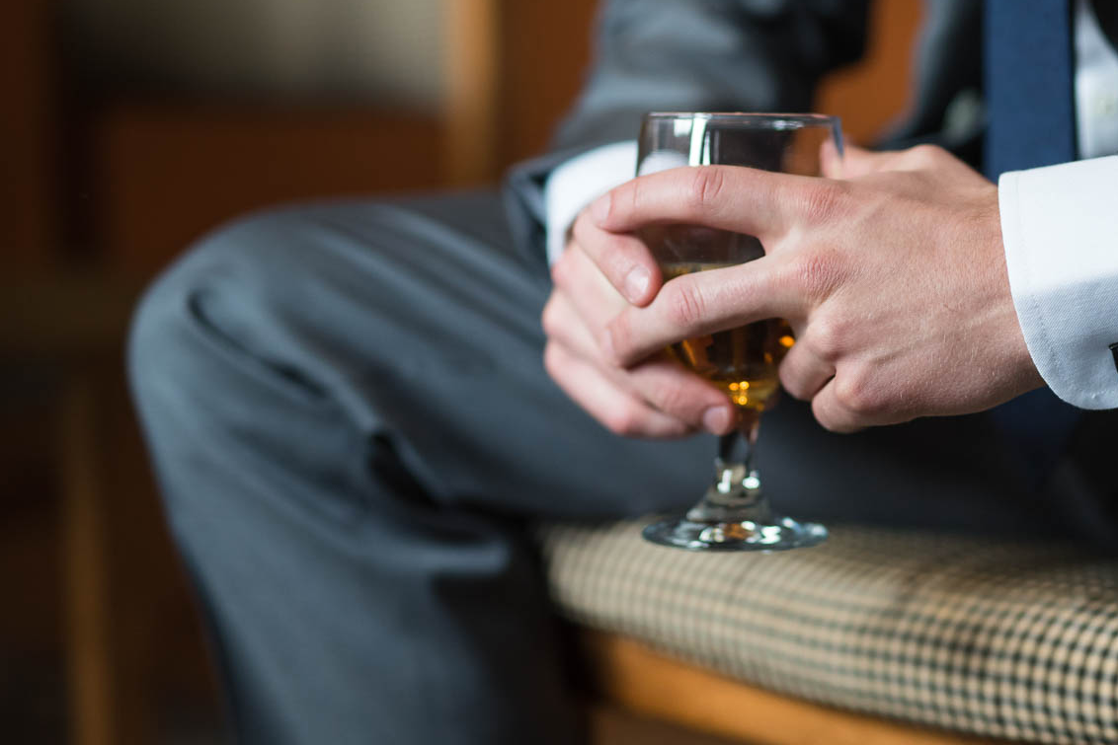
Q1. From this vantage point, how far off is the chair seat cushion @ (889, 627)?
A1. ~964 millimeters

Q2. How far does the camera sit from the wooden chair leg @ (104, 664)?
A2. ~1613 millimeters

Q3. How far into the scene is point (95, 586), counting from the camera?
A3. ~1606 millimeters

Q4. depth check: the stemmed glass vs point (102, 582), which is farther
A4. point (102, 582)

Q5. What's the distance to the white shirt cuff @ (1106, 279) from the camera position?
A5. ~817 millimeters

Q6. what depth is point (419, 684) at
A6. ~1042 millimeters

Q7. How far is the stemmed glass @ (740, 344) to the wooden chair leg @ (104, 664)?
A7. ~891 millimeters

